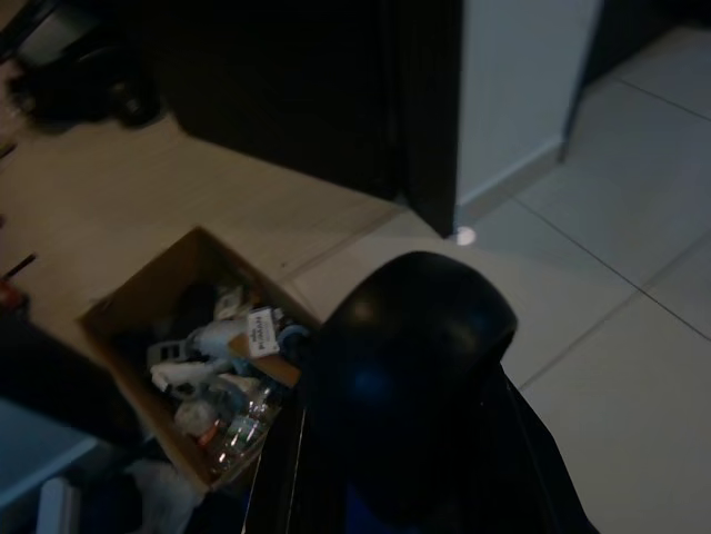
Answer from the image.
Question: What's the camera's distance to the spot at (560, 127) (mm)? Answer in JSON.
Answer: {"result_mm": 930}

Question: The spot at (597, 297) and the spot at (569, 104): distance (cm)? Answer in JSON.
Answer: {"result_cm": 39.2}

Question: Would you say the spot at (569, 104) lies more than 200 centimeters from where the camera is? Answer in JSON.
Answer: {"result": false}

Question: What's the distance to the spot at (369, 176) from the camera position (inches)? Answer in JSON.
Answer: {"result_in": 39.7}

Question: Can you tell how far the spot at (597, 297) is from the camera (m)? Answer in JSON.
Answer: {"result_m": 0.830}

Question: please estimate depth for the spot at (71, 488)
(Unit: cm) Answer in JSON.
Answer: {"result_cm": 65.2}

